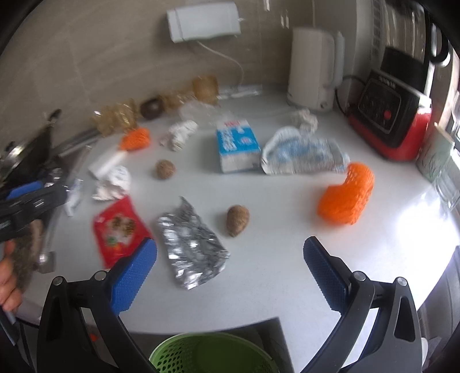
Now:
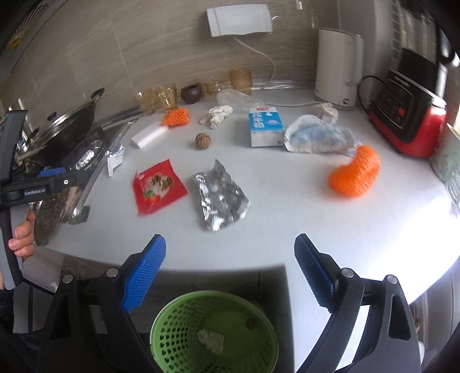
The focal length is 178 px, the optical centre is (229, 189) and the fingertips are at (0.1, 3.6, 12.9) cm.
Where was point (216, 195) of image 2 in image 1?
[187, 241]
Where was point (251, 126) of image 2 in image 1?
[220, 148]
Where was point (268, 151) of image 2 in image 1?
[242, 176]
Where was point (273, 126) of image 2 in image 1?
[247, 146]
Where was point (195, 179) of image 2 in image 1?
[161, 223]
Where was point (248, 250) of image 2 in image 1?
[235, 307]
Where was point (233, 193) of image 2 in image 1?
[207, 240]
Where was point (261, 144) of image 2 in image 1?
[234, 168]
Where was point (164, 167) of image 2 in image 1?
[125, 205]
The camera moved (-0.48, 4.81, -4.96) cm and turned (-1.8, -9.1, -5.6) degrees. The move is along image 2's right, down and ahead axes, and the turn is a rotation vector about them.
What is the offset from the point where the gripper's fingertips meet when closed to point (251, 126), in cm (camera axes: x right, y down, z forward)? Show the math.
Same point in image 1: (220, 148)
Lens distortion: too large to triangulate
Depth by eye: about 31.9 cm
Right of the camera: about 4.2 cm
Down from the camera: about -11.9 cm
Offset = (right, down, depth) - fingertips = (4.2, -11.9, 31.9) - (0.1, 3.6, 12.9) = (4.1, -15.5, 19.0) cm
If I closed now, would that point be between the fingertips? no
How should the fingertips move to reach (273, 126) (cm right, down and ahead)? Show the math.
Same point in image 1: (247, 146)
Lens distortion: too large to triangulate
Depth by eye: about 31.1 cm
Right of the camera: about 8.3 cm
Down from the camera: about -11.9 cm
Offset = (right, down, depth) - fingertips = (8.3, -11.9, 31.1) - (0.1, 3.6, 12.9) = (8.2, -15.5, 18.2) cm
If I closed now, would that point be between the fingertips? no
